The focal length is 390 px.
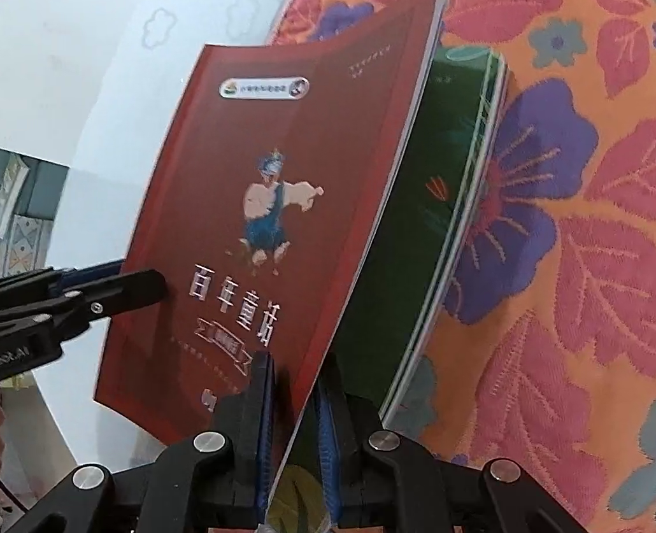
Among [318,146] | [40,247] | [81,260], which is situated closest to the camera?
[318,146]

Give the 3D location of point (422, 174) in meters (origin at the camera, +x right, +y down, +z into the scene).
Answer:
(0.036, -0.035, 0.144)

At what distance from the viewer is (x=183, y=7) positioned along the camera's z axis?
33.3cm

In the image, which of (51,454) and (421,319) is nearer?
(421,319)

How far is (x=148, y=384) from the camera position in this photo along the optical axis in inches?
7.19

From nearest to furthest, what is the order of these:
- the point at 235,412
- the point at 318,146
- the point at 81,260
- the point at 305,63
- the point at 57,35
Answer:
the point at 235,412 < the point at 318,146 < the point at 305,63 < the point at 81,260 < the point at 57,35

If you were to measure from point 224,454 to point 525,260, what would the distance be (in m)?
0.12

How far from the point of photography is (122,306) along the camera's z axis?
0.17m

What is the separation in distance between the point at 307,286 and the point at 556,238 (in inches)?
3.66

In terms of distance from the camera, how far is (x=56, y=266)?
40.7 cm

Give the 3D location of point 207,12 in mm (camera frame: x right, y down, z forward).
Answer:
(-107, -239, 298)

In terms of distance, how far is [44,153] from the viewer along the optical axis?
1.01 metres

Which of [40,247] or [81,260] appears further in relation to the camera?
[40,247]

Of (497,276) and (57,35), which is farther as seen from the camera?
(57,35)

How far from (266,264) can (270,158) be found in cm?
4.7

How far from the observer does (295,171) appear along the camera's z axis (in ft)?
0.50

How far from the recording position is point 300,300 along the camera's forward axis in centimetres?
13.3

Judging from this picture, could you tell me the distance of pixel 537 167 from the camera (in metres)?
0.13

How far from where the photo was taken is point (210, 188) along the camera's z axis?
18.1 centimetres

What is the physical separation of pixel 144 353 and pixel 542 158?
0.21 metres

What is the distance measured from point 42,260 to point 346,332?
4.905 feet

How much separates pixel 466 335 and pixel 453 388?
21 millimetres

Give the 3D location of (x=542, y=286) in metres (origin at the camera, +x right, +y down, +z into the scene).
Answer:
(0.079, 0.007, 0.128)
